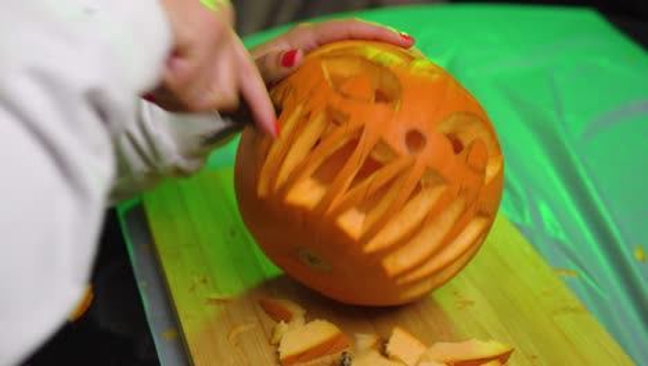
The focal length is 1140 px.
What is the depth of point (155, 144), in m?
1.16
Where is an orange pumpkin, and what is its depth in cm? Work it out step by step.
Pixel: (371, 175)
Edges: (266, 253), (474, 97)
Span in the image = √((474 − 266)² + (253 − 97)²) = 260 px
Real span ≈ 23.0 cm
Distance = focal length × real span ÷ span in the image = 1140 × 23.0 ÷ 260 = 100.8 cm
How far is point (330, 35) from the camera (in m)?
1.12
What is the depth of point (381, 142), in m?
0.99
